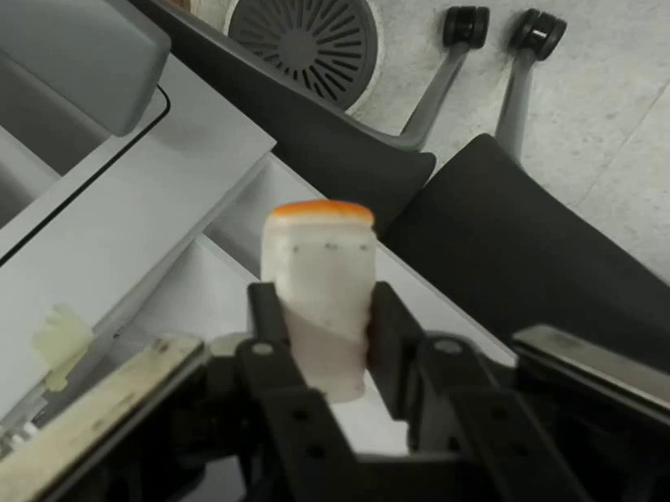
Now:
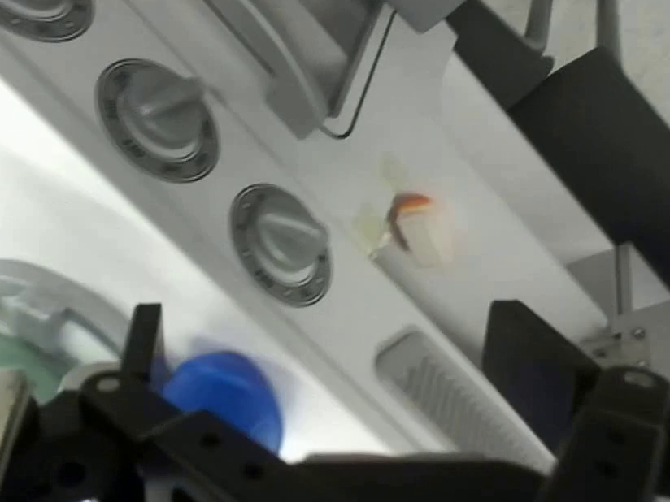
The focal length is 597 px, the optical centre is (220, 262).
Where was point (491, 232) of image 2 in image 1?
hidden
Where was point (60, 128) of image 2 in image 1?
out of view
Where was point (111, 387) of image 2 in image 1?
on the gripper
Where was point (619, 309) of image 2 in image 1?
hidden
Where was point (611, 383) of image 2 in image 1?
on the gripper
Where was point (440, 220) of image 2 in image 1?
hidden
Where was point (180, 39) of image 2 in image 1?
out of view
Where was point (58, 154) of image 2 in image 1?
out of view
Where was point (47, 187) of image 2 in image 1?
out of view
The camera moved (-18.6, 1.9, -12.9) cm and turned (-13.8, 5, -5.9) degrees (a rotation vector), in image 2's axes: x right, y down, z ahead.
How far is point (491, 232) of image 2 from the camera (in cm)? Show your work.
Same point in image 1: hidden, so can't triangulate
Estimated depth ≈ 45.6 cm
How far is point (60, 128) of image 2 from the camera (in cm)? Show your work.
Same point in image 1: out of view, so can't triangulate
Estimated depth ≈ 20.6 cm
